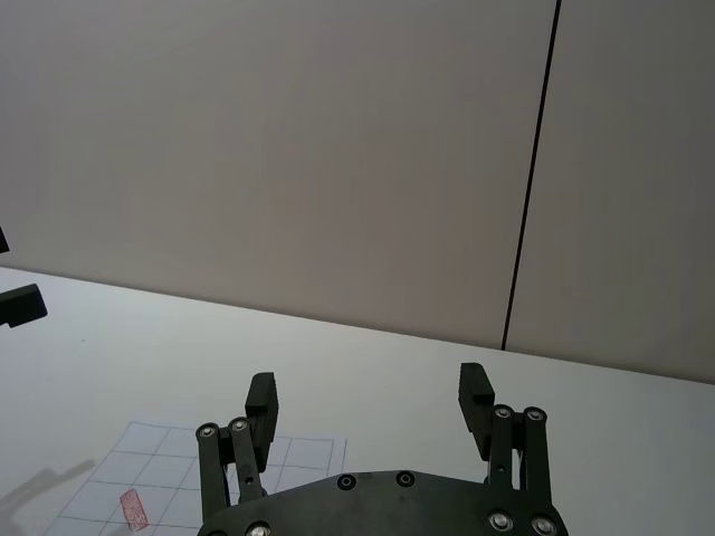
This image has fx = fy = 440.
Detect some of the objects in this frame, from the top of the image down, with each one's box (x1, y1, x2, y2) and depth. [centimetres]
white grid paper: [46, 421, 346, 536], 37.3 cm
red block: [120, 489, 149, 532], 32.7 cm

